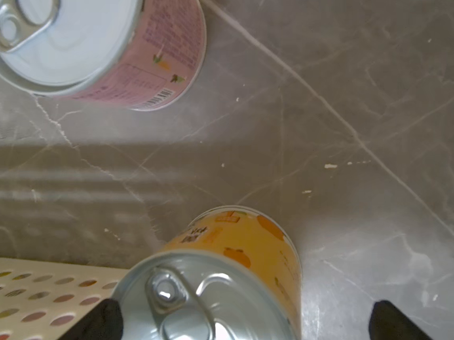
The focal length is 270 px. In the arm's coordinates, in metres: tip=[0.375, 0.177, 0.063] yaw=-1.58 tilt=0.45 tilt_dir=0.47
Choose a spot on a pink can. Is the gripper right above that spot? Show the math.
Pink can: at (83, 11)
Where the gripper would land: (241, 314)
Gap right in the image: about -0.057 m
Gap up in the image: about 0.100 m
Image right, in the arm's axes = (cos(yaw), sin(yaw)) = (cos(-1.58), sin(-1.58)) = (-0.009, -1.000)
Image up, in the arm's axes = (-sin(yaw), cos(yaw)) = (1.000, -0.009)
Move = gap right * image right + gap up * image up = -0.057 * (-0.009, -1.000) + 0.100 * (1.000, -0.009) = (0.101, 0.056) m
Target = tip + move = (0.375, 0.177) + (0.101, 0.056) = (0.476, 0.233) m
Length of the move = sqrt(0.101^2 + 0.056^2) = 0.115 m
Lined up (within 0.02 m)? 0.115 >= 0.02, so no
